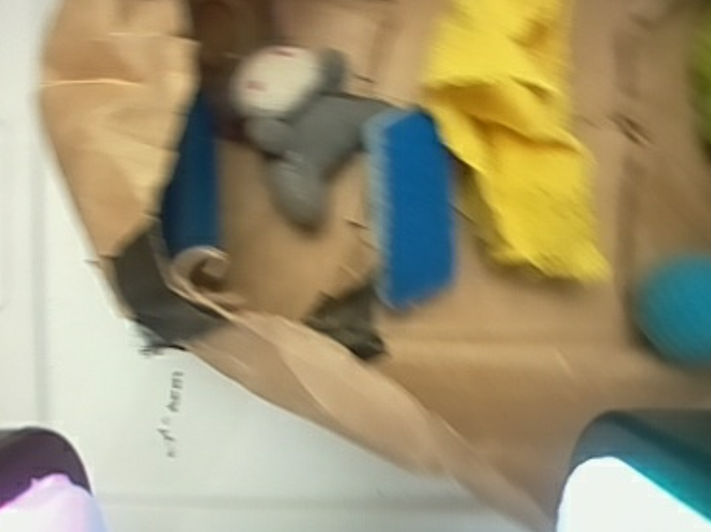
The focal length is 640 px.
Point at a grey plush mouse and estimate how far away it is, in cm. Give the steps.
Position in the image: (298, 116)
Endpoints: (233, 90), (350, 157)
Size in the image = sqrt((350 - 233)**2 + (157 - 90)**2) = 135 px
Real size ~ 5.1 cm
Distance = focal length * real size / size in the image = 640 * 5.1 / 135 = 24.2 cm
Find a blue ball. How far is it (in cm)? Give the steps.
Position in the image: (696, 312)
Endpoints: (696, 256), (696, 365)
Size in the image = 365 - 256 = 109 px
Real size ~ 3.9 cm
Distance = focal length * real size / size in the image = 640 * 3.9 / 109 = 22.9 cm
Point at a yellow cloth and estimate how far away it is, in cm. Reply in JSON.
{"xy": [496, 96], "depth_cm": 21.7}
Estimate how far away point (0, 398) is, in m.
0.272
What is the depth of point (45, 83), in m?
0.182
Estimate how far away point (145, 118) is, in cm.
16.3
